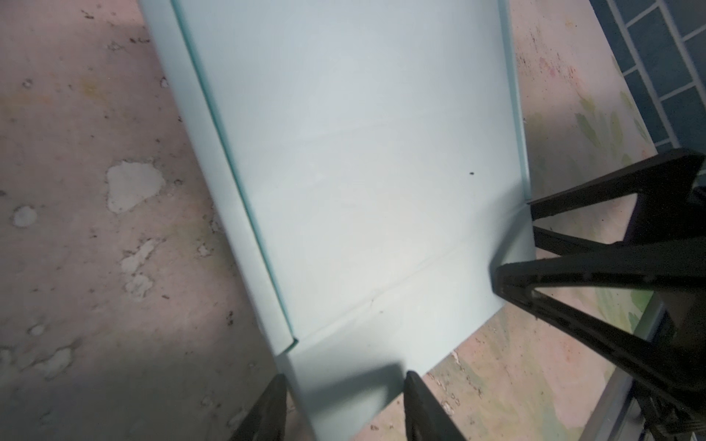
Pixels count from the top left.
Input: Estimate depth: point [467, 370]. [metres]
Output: 0.152 metres
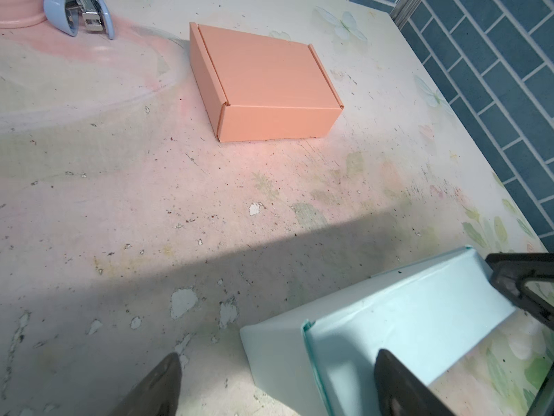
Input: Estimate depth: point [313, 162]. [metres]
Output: 0.293 metres
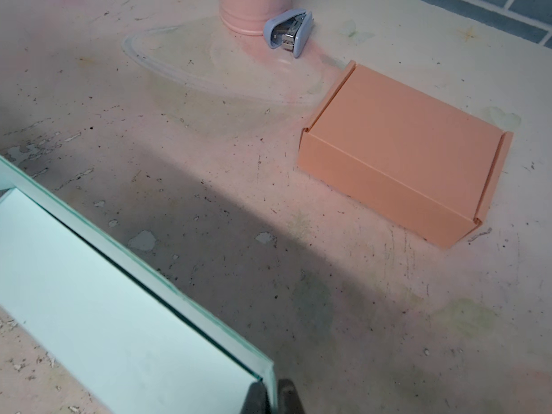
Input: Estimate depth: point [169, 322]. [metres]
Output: 0.117 metres
